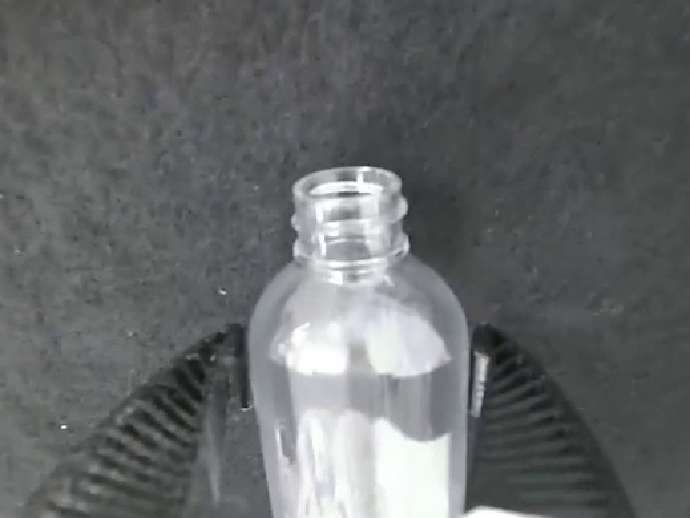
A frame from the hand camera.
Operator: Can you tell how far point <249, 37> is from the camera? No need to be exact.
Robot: It's 11 cm away.
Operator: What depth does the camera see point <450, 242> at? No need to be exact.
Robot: I'd estimate 12 cm.
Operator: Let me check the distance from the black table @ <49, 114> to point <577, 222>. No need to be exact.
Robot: I'd say 10 cm.
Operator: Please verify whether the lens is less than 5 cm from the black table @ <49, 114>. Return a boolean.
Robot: false
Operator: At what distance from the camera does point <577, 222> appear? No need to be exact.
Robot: 12 cm from the camera.
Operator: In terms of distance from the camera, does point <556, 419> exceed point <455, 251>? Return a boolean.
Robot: false
